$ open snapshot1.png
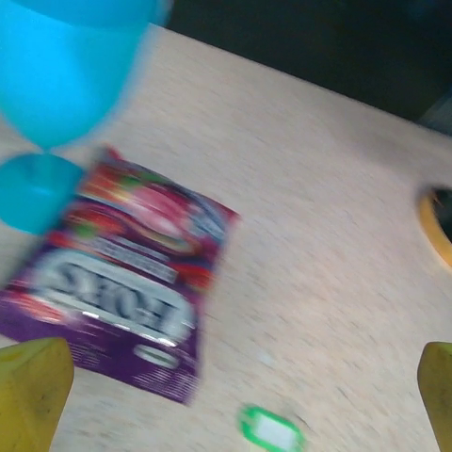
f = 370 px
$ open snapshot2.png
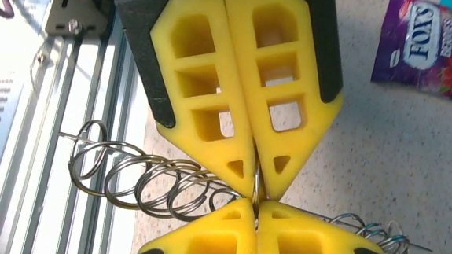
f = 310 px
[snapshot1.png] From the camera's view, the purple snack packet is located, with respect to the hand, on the left.
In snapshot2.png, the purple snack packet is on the right.
